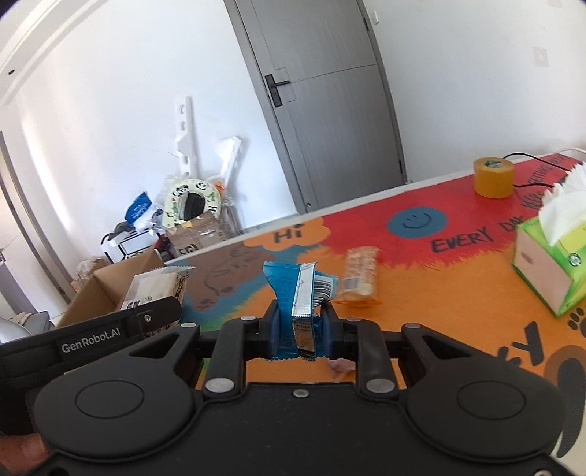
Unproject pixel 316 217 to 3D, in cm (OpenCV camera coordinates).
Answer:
(2.8, -4.3, 49.7)

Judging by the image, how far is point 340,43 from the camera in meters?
1.411

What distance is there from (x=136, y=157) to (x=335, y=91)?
4.863 feet

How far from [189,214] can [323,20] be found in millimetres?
1536

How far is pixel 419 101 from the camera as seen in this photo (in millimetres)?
1237

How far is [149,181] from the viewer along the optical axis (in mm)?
1785

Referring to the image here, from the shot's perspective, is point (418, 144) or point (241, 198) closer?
point (418, 144)

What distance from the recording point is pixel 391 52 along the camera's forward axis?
127.2cm

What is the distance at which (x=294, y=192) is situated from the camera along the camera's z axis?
1916 millimetres

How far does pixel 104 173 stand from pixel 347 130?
73.41 inches

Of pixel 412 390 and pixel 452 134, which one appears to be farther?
pixel 452 134

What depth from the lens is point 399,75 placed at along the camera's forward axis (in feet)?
4.378

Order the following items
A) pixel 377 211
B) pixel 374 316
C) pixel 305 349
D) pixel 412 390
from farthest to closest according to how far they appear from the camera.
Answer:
1. pixel 377 211
2. pixel 374 316
3. pixel 305 349
4. pixel 412 390

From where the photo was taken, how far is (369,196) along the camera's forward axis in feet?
1.653

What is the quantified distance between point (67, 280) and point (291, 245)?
2804 mm

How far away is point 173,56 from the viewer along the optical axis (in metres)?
1.364

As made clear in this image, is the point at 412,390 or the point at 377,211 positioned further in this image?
the point at 377,211

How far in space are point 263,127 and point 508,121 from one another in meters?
1.433

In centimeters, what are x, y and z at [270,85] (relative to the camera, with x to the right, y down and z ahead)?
(-19.5, -99.0, 153.7)

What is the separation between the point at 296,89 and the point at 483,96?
117.9 centimetres

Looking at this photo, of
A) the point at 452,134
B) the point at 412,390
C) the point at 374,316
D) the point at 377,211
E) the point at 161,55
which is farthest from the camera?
the point at 161,55

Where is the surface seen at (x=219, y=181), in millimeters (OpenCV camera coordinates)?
(-519, -386, 1679)

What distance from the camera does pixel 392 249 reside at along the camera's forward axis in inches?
13.85
